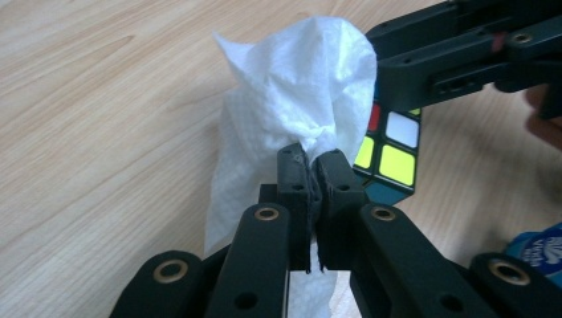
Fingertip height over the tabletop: 4.7 cm
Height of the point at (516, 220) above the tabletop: 0.0 cm
